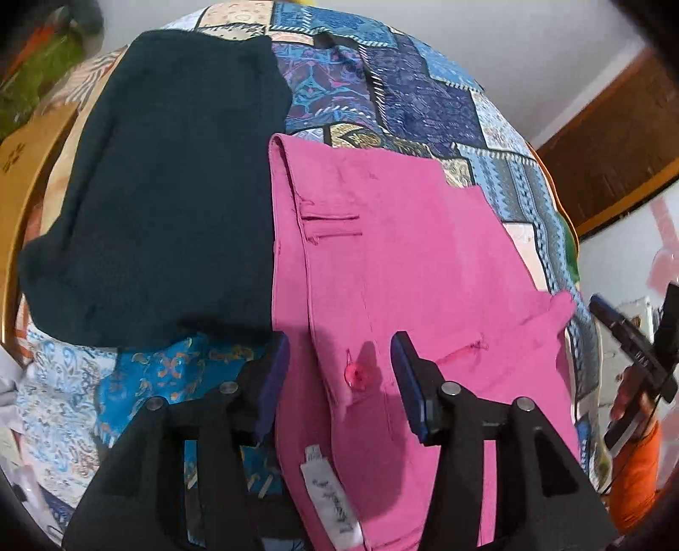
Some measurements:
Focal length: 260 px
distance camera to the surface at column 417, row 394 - 79 mm
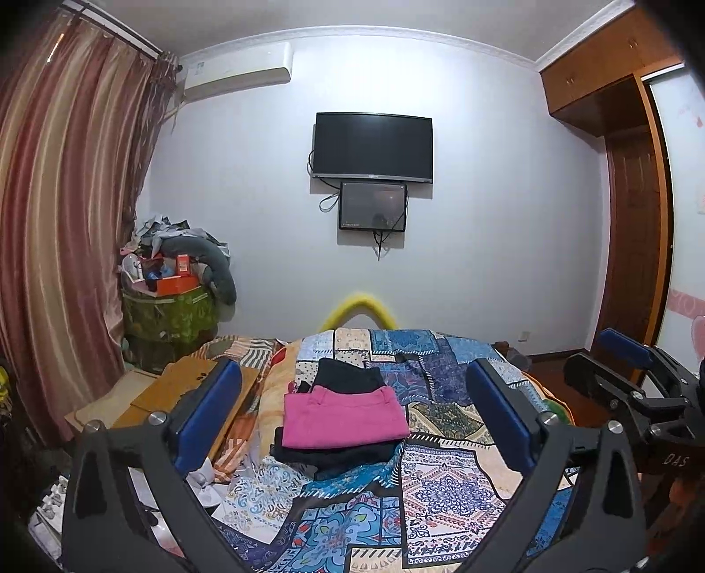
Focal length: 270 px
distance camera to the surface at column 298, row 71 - 1457 mm
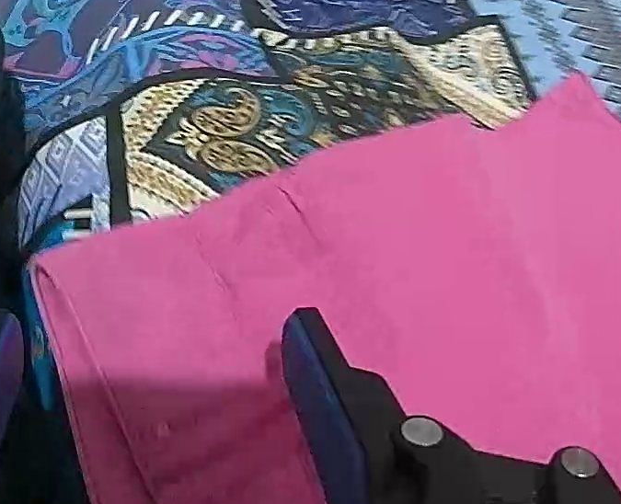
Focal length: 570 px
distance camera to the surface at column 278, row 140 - 199 mm
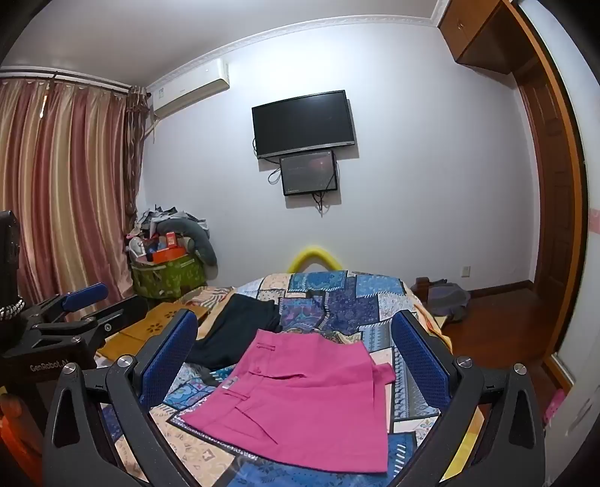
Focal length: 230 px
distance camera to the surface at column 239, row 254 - 1964 mm
